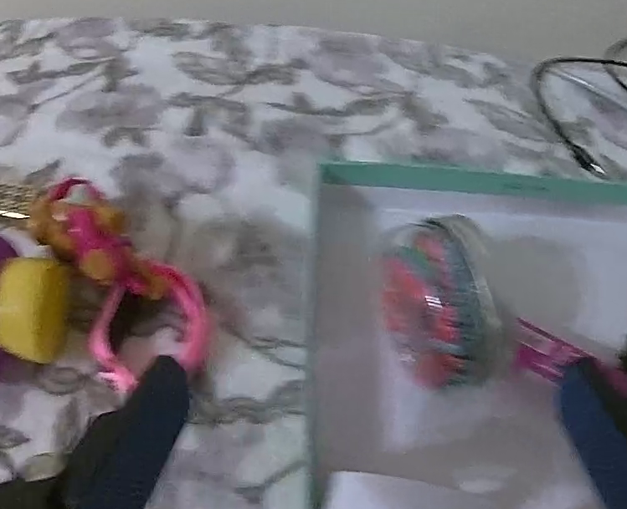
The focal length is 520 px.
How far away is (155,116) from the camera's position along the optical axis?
306 mm

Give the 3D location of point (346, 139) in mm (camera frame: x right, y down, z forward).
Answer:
(19, -66, 294)

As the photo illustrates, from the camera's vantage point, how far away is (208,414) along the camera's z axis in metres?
0.21

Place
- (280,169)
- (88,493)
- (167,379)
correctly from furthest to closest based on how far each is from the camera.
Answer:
(280,169) > (167,379) > (88,493)

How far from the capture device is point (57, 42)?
1.163 ft

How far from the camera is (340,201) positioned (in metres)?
0.27

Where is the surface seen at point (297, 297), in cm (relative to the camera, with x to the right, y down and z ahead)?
(-0.8, 2.1, 24.3)

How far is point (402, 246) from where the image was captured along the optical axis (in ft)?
0.64

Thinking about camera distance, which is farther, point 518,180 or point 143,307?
point 518,180

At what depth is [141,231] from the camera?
0.847 feet

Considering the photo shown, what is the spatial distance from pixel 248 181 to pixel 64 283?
0.375 feet

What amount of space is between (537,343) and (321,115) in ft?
0.60

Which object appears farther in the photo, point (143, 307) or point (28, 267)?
point (143, 307)

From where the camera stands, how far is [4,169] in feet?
0.91

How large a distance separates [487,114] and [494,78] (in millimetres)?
47

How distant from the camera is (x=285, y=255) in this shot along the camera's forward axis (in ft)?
0.84

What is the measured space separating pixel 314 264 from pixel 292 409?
0.07m

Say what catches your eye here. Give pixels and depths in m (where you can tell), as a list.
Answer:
- pink tube (549, 347): 0.211 m
- pink bracelet (157, 318)
